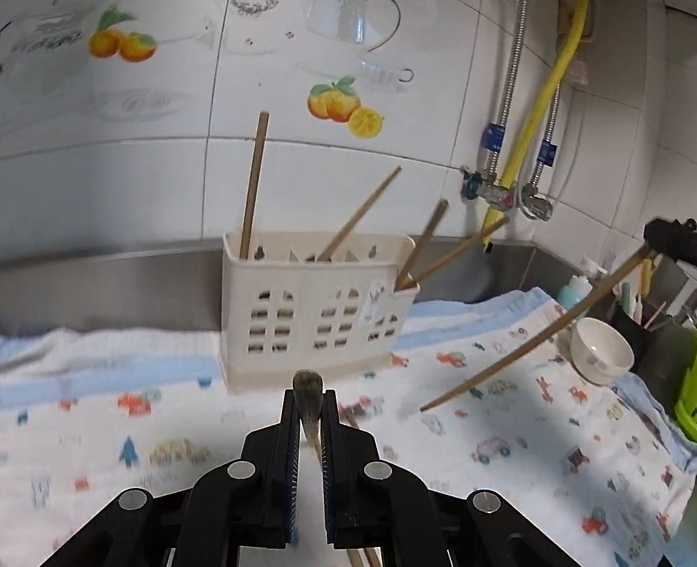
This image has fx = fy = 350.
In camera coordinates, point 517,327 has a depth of 22.1 inches.
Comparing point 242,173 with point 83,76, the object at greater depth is point 242,173.
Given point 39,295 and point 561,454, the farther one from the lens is point 561,454.
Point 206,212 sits 13.4 inches from the camera.
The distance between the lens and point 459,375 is 16.5 inches.
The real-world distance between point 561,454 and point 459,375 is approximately 6.6 inches.
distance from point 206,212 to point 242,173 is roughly 2.2 inches
